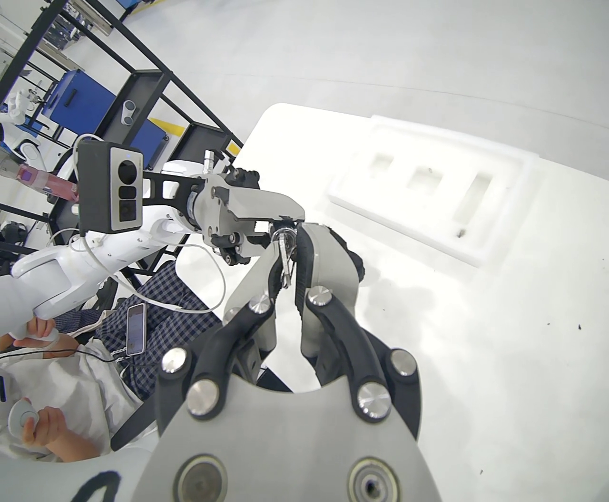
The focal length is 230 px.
> Grasp planning: width of the white foam block seen at (x=447, y=188), in centimetres?
~29.6 cm
> The white foam block seen at (x=447, y=188) is how far from the camera, in centimetres?
~39.8 cm
